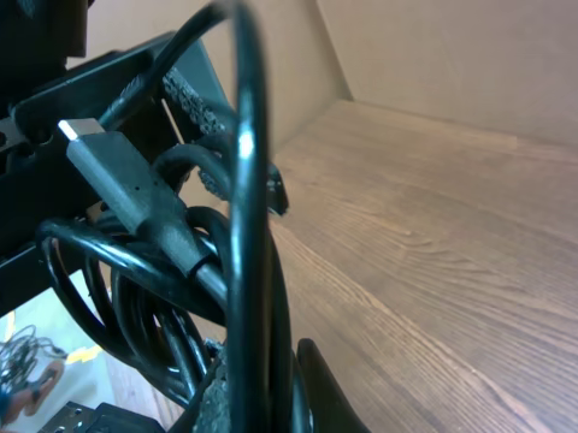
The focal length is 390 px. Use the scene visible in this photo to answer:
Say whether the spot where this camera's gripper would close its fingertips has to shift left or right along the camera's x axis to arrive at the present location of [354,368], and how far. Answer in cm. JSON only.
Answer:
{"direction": "right", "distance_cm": 8.9}

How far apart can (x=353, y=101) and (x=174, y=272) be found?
0.973 meters

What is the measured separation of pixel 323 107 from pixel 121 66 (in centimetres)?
93.8

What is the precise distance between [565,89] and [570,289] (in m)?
0.286

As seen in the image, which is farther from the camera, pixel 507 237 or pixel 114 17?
pixel 114 17

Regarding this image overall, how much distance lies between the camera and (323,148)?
2.998ft

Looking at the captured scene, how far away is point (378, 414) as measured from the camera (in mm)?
466

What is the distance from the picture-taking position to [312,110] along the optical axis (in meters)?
1.022

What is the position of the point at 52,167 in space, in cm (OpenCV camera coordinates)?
(-8.8, -1.8, 14.3)

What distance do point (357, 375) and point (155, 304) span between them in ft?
1.470

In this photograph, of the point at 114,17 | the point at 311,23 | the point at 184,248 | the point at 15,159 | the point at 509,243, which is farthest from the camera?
the point at 311,23

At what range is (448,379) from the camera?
1.505 ft

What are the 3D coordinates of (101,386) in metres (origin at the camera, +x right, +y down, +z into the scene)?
(-0.345, 0.314, 0.710)

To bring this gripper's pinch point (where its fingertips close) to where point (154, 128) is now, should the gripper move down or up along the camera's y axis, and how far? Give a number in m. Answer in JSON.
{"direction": "up", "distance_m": 0.072}

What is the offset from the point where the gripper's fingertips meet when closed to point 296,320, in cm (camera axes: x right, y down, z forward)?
(1.4, 12.9, 52.0)

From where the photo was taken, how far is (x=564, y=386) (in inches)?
15.95

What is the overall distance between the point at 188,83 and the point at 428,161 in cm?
65.8

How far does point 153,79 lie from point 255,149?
0.304 feet

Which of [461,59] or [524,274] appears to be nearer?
[524,274]

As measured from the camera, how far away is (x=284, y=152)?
97.9 centimetres

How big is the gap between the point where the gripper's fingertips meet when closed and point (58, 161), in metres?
0.111

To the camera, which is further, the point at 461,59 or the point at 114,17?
the point at 114,17

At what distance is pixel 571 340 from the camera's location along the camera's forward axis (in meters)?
0.430

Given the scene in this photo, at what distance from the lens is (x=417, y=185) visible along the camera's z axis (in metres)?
0.695

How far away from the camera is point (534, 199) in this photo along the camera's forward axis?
0.572 meters

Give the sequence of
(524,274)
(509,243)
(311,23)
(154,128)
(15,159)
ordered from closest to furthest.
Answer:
(15,159), (154,128), (524,274), (509,243), (311,23)

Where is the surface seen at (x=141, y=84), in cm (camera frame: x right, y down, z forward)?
(-5.5, -4.9, 14.3)
